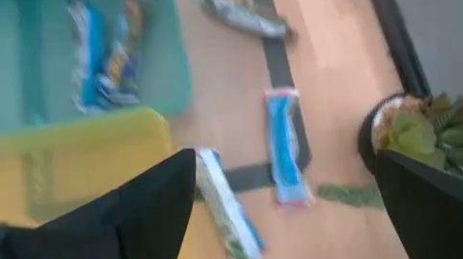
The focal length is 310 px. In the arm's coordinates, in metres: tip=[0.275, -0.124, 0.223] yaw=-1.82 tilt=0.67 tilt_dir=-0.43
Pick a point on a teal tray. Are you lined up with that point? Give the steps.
Teal tray: at (10, 32)
Spot straight below the gripper: (234, 193)
Offset right in the image ≈ -0.254 m
Offset up in the image ≈ 0.173 m
Image right, in the arm's axes = (cos(yaw), sin(yaw)) = (cos(-1.82), sin(-1.82)) = (-0.247, -0.969)
Image up, in the arm's axes = (-sin(yaw), cos(yaw)) = (0.969, -0.247)
Move = offset right × image right + offset up × image up = -0.254 × (-0.247, -0.969) + 0.173 × (0.969, -0.247) = (0.230, 0.203) m
Goal = tip + move = (0.275, -0.124) + (0.230, 0.203) = (0.505, 0.079) m
Distance to move = √(0.230² + 0.203²) = 0.307 m
Lined up (within 0.02 m)? 0.307 ≥ 0.02, so no
